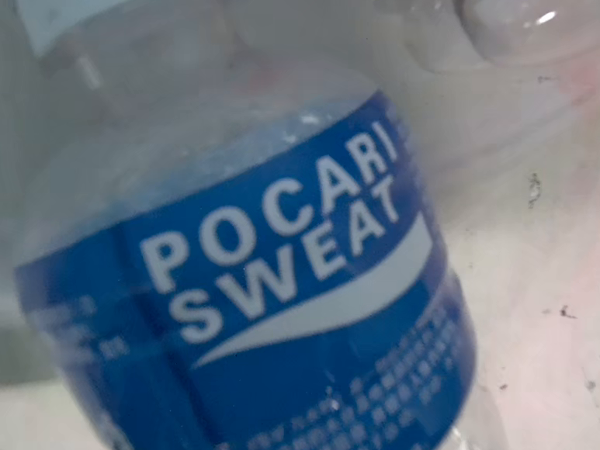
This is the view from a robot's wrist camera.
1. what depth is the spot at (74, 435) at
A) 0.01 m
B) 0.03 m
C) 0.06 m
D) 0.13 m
D) 0.13 m
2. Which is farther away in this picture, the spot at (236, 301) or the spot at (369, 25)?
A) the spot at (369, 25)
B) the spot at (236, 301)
A) the spot at (369, 25)
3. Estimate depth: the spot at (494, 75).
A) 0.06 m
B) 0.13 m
B) 0.13 m
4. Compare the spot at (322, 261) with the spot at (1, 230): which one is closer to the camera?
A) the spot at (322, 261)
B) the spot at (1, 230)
A) the spot at (322, 261)
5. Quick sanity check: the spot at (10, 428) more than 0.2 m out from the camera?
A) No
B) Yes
A) No
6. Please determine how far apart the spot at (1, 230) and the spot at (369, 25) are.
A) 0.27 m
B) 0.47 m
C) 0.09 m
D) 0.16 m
C) 0.09 m
